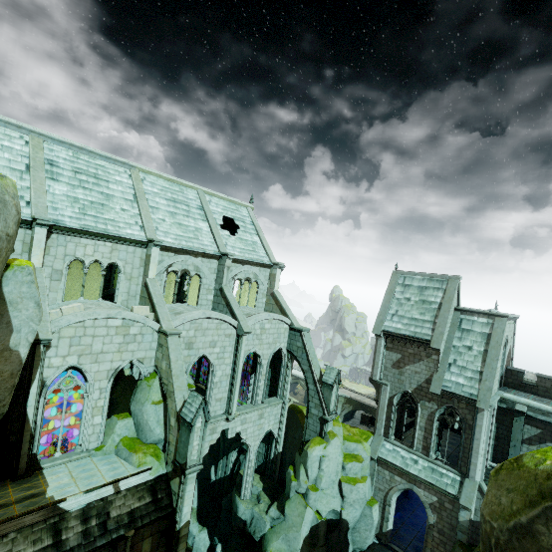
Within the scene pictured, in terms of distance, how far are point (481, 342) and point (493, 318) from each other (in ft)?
6.73

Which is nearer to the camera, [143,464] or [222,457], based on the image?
[143,464]

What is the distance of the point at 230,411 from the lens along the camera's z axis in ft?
74.4

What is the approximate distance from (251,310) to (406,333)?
12.6 m

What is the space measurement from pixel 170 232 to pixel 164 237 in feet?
2.96

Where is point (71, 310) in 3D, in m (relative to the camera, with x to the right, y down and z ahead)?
(-10.20, 1.73, 16.22)

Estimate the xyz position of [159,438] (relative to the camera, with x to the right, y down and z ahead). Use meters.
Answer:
(-6.22, 8.79, 17.31)

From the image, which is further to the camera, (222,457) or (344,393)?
(344,393)

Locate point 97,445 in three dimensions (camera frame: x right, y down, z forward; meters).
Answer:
(-9.31, 8.89, 16.88)

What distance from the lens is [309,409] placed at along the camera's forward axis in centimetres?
2488

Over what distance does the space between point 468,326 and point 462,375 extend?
385 centimetres

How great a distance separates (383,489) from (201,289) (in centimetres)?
2132

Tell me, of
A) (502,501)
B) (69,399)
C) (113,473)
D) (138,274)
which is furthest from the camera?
(69,399)

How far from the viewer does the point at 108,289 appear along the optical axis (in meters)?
28.8

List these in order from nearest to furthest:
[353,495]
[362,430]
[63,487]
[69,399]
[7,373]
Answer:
[7,373]
[63,487]
[353,495]
[362,430]
[69,399]

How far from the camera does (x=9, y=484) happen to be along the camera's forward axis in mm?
13901

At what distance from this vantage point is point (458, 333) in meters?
24.4

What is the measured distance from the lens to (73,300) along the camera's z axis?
18468mm

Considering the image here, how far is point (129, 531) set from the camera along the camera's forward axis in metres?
14.3

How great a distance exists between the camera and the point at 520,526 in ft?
13.5

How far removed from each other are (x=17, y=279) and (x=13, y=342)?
2.08 m

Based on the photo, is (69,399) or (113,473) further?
(69,399)

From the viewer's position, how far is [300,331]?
26279 millimetres
